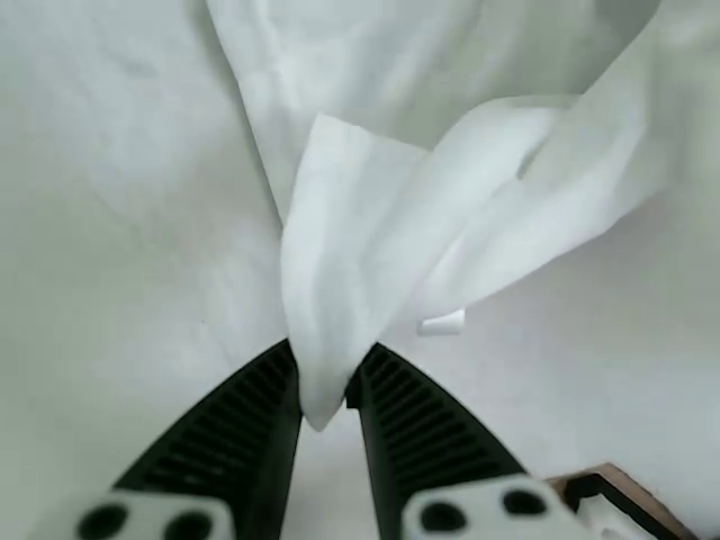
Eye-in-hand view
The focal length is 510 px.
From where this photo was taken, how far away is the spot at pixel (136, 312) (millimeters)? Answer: 220 mm
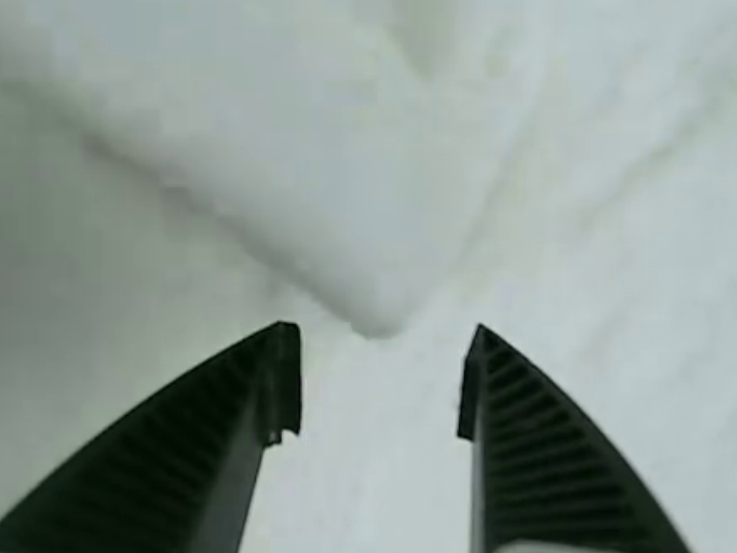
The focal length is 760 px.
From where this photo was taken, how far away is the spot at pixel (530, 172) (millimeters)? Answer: 132 mm
